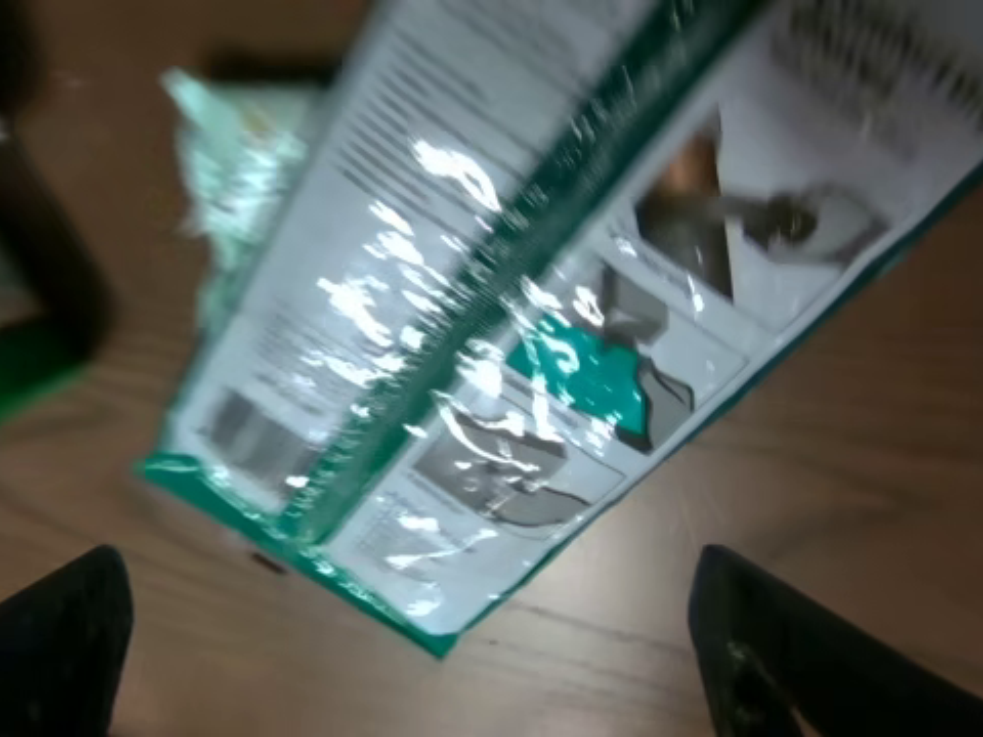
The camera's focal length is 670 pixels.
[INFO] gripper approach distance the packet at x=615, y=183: 8.8 cm.
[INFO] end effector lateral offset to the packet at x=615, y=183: Right by 5.0 cm.
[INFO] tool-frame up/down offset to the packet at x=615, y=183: Up by 4.5 cm.
